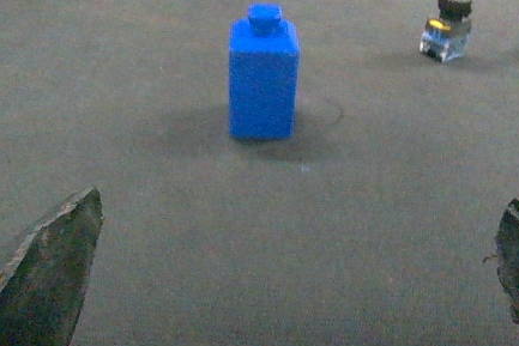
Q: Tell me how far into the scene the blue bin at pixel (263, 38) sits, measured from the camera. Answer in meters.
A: about 0.331m
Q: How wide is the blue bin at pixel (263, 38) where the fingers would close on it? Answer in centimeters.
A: about 4.6cm
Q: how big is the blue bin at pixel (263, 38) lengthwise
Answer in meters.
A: about 0.098m
